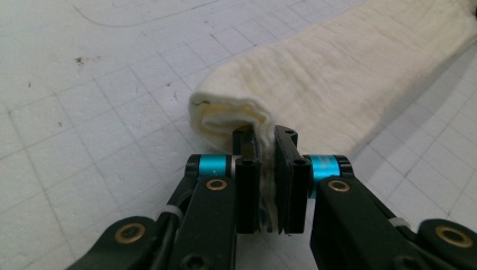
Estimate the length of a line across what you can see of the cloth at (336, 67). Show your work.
Physical span ≈ 8.1 cm
Edges: (304, 29), (384, 123)
Apparent span = √((384 - 304)² + (123 - 29)²) = 123 px
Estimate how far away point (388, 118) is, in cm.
14.8
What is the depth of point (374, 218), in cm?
5.7
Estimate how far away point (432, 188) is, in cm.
12.7
